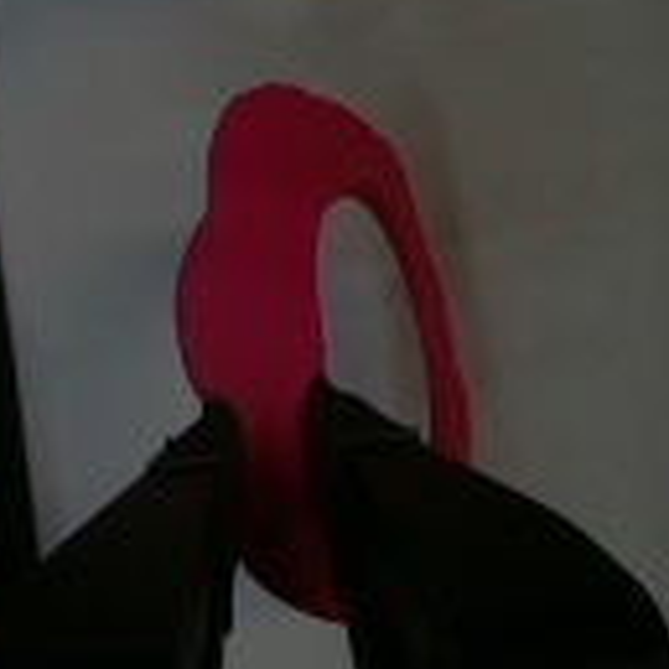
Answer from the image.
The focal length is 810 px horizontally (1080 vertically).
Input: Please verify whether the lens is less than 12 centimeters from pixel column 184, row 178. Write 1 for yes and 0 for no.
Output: 0
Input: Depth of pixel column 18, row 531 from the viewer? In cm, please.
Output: Estimated at 28.0 centimeters.
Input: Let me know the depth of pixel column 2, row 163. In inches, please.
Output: Around 10.9 inches.
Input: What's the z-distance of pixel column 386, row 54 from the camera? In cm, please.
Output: It's roughly 27.5 centimeters from the lens.
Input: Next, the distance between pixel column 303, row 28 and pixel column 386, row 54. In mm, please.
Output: Straight line: 29 millimeters.
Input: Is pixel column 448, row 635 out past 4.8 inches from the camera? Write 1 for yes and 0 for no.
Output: 0
